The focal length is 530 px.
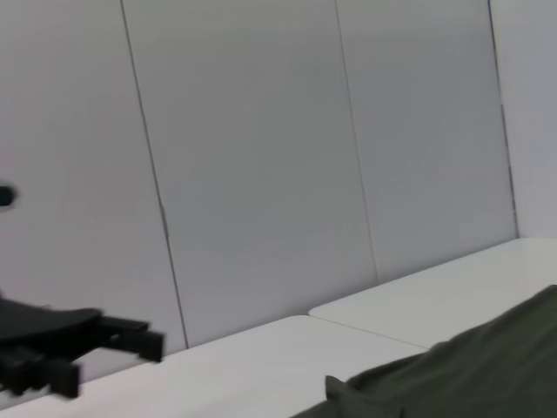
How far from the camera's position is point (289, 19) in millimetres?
938

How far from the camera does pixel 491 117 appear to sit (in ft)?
3.894

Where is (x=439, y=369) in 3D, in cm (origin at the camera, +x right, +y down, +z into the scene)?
(17.0, 17.3, 57.9)

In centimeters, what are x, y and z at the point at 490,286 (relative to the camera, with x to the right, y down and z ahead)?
(34.6, 12.6, 88.9)

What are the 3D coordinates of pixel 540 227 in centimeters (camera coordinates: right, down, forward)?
(57.0, 3.7, 118.3)

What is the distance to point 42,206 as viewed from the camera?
0.749 m

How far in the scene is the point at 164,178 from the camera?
83.3 centimetres

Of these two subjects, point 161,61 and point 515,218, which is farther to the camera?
point 515,218

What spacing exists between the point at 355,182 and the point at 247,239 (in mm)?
253

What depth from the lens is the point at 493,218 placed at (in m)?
1.203

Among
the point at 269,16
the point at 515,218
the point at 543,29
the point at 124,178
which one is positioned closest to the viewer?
the point at 124,178

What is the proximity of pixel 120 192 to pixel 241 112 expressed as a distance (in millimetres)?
244

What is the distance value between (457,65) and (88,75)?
2.478ft

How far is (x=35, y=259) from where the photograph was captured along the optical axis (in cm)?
74.4

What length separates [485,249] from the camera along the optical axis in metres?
1.188

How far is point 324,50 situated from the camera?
3.206 ft

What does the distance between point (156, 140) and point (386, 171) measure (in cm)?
46.8

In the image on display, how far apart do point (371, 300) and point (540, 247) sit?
16.45 inches

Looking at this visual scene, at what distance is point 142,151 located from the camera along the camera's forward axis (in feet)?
2.673

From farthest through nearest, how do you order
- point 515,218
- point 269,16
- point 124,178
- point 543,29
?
point 515,218
point 543,29
point 269,16
point 124,178

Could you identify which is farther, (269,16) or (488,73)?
(488,73)

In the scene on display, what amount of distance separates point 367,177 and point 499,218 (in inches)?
14.97

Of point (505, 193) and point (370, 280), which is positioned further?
point (505, 193)
